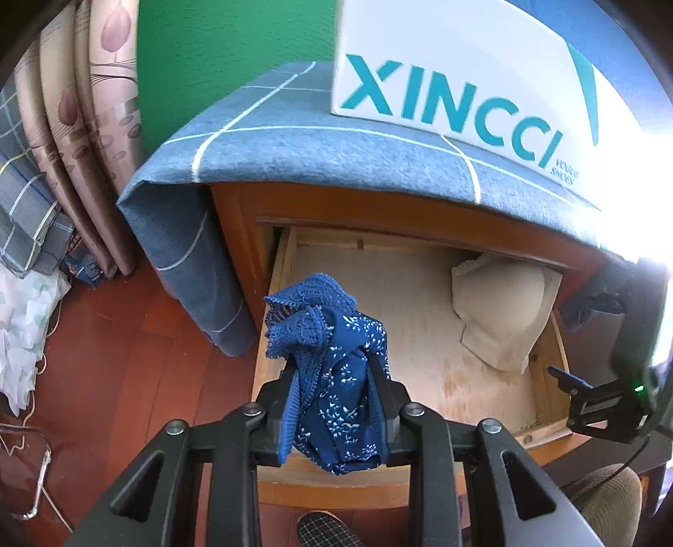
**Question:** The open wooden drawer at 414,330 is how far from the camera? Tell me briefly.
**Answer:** Roughly 30.9 cm from the viewpoint.

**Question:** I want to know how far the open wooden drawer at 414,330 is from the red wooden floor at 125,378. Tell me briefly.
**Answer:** Somewhere around 64.0 cm.

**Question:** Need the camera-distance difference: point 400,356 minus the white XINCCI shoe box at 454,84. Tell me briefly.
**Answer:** Estimated 18.5 cm.

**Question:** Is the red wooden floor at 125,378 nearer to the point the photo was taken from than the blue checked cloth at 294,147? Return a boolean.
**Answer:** false

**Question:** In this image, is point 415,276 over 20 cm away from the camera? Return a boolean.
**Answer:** true

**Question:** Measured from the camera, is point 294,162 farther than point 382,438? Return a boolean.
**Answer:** true

